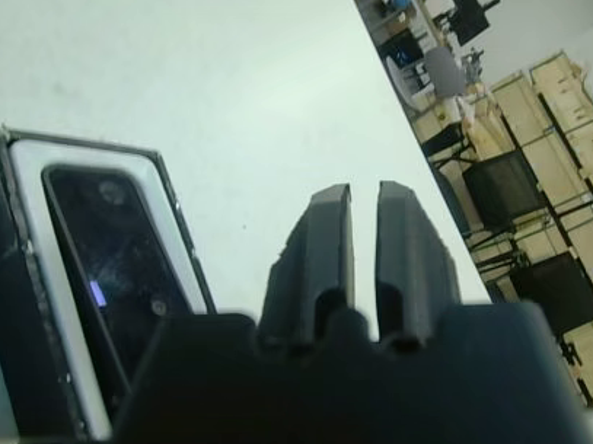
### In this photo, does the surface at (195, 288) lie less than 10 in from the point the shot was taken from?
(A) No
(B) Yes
(B) Yes

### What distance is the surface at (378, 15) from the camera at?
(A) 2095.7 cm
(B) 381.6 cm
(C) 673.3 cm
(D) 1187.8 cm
(B) 381.6 cm

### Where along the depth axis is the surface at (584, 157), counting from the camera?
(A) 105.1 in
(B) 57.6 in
(A) 105.1 in

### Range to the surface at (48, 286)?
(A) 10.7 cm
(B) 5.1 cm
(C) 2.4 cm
(A) 10.7 cm

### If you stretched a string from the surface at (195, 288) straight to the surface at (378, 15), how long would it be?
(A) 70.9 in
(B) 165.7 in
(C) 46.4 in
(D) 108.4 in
(B) 165.7 in

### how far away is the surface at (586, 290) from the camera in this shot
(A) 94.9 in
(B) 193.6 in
(A) 94.9 in

